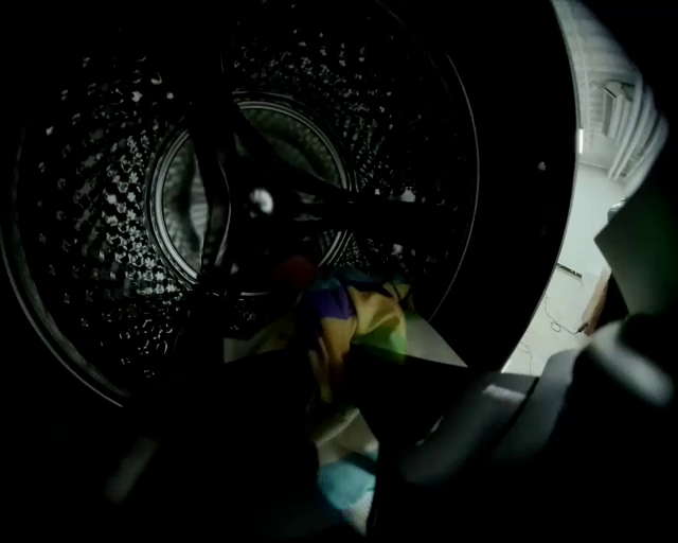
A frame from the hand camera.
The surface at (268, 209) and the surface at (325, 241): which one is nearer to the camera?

surface at (268, 209)

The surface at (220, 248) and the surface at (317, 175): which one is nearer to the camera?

surface at (220, 248)

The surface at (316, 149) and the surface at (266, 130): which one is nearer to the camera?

surface at (266, 130)

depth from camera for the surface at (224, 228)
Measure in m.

0.314

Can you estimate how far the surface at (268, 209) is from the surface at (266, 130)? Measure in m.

0.195

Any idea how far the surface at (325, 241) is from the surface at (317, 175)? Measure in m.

0.187

